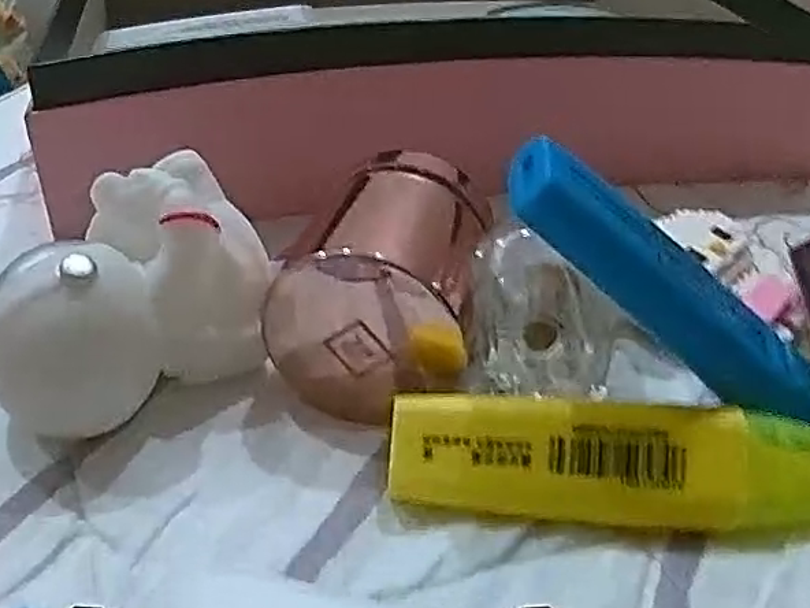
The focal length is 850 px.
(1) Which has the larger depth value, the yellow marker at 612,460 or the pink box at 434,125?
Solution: The pink box.
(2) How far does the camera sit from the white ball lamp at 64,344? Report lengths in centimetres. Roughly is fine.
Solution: Approximately 17 centimetres.
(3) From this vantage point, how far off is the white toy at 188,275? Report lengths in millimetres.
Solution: Approximately 179 millimetres.
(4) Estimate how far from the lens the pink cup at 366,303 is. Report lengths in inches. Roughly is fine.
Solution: Approximately 7 inches.
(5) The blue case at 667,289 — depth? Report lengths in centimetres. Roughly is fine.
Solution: Approximately 15 centimetres.
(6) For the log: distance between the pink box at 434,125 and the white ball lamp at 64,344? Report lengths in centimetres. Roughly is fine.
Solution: Approximately 14 centimetres.
